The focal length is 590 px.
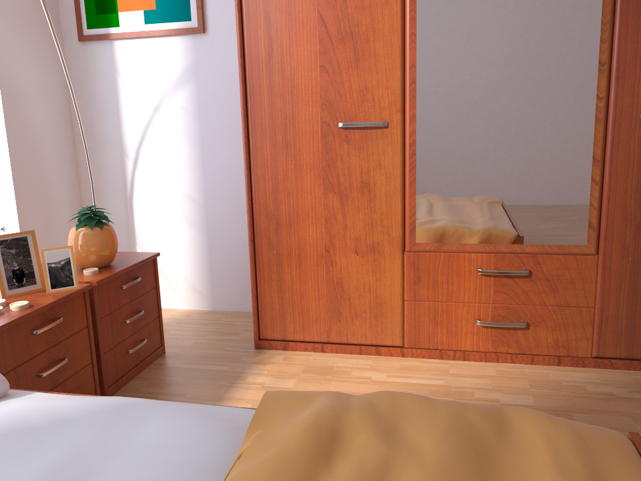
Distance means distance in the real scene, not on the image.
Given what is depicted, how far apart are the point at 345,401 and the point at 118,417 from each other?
1.60ft

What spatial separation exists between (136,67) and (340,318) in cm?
155

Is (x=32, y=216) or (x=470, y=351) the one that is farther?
(x=32, y=216)

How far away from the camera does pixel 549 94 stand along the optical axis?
2.00m

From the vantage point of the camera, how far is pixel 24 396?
138cm

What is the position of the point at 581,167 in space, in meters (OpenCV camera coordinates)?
(0.90, -0.25, 2.03)

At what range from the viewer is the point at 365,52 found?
2.11 metres

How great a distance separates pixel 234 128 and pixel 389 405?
6.06ft

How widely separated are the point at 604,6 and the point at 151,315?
1956mm

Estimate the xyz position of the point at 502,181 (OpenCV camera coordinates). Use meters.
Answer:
(0.65, -0.21, 2.09)

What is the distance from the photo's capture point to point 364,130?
7.11ft

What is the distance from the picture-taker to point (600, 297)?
82.9 inches

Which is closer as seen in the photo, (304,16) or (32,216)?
(304,16)

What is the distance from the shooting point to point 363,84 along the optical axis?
7.01 feet

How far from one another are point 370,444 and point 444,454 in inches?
5.2

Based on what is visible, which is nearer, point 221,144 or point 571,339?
point 571,339

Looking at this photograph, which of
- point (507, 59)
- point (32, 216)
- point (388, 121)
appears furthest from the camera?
point (32, 216)

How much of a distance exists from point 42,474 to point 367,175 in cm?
148

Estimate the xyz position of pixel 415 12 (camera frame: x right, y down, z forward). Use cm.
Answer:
(33, -79, 205)

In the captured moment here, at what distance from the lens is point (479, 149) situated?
2.09 metres

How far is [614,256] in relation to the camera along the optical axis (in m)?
2.07

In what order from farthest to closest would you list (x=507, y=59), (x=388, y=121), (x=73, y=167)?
(x=73, y=167) → (x=388, y=121) → (x=507, y=59)

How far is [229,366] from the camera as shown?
89.9 inches
